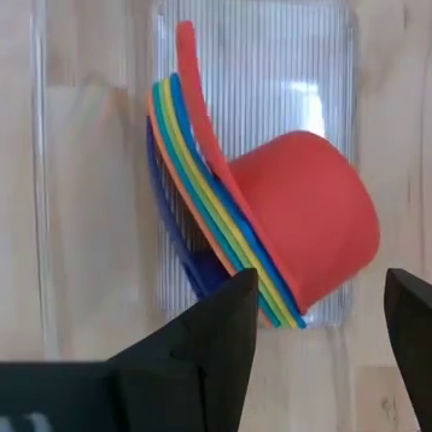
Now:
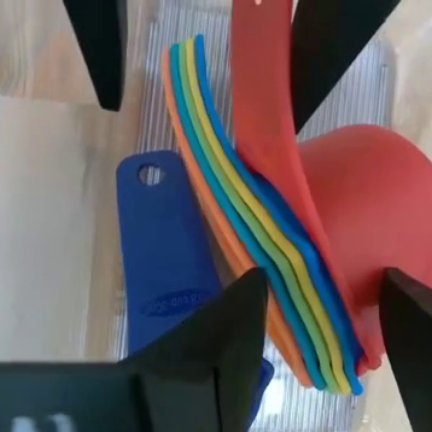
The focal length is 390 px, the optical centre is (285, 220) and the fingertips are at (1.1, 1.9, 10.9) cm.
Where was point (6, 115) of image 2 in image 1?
[68, 114]
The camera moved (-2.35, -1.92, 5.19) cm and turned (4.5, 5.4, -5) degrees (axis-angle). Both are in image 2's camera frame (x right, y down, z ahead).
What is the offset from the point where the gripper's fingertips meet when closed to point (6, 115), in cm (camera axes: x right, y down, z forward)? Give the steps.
In image 1: (68, 114)
Lens distortion: small
With the camera's turn undone = (68, 114) rotated by (-4.5, -5.4, 5) degrees = (32, 120)
Disparity in x = 32 − 6 = 26 px
Pixels from centre = 32 − 285 = -253 px
Depth = (focal length × move right − pixels from centre × move ahead) / disparity = (390 × (-2.35) − (-253) × 5.19) / 26 = (-916.5 − (-1313.07)) / 26 = 396.57 / 26 = 15.3 cm
Right of the camera ≈ -11.1 cm
Down from the camera ≈ -4.2 cm
Offset = (right, down, depth) − fingertips = (-11.1, -4.2, 15.3) − (1.1, 1.9, 10.9) = (-12.2, -6.1, 4.4) cm
Between the fingers? no
